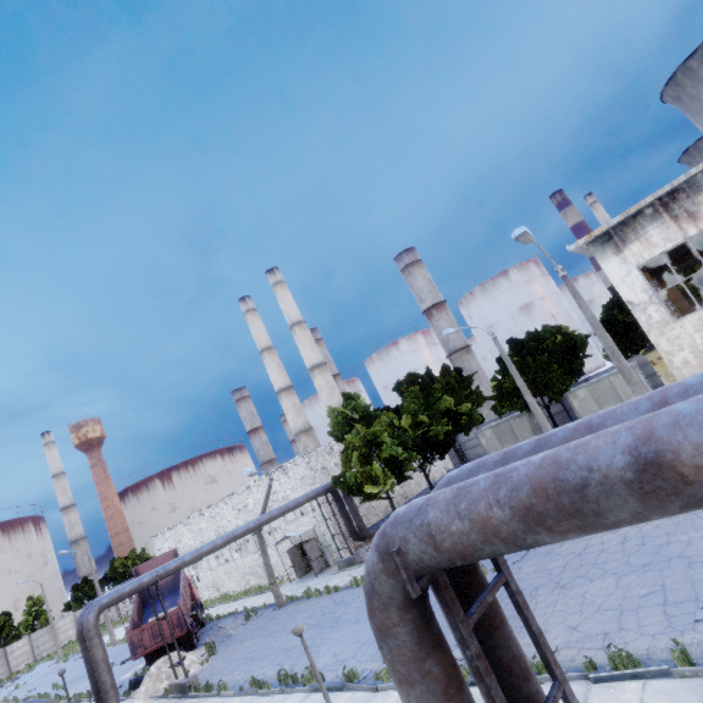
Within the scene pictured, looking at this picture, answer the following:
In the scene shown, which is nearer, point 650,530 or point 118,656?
point 650,530

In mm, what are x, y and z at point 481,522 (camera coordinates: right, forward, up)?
(921, 3377, -1228)

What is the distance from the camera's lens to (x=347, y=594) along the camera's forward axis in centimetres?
2410

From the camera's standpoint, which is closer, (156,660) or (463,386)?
(156,660)

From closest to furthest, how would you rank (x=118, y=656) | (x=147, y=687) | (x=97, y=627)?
(x=97, y=627)
(x=147, y=687)
(x=118, y=656)

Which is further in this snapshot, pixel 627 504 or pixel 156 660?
pixel 156 660

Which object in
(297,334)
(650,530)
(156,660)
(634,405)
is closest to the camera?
(634,405)

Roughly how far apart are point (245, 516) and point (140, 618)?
36.2ft

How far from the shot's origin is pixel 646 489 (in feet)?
9.04

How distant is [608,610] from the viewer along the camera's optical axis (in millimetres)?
11928

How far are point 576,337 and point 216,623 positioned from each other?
127 ft

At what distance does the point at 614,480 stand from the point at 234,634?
2987 centimetres

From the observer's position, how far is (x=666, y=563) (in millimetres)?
12881

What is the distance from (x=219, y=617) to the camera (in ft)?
108

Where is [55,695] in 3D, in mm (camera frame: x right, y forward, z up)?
(-20770, 31256, -24026)

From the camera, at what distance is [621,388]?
1466 inches

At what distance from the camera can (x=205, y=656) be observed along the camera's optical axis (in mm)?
24707

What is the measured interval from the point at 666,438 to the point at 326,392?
5441cm

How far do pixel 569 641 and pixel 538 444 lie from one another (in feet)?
32.7

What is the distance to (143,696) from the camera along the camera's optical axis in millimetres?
22017

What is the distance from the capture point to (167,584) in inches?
1231

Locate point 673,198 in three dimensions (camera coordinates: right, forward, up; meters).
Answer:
(12.28, 18.38, 5.88)

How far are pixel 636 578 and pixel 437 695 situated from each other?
38.6 feet
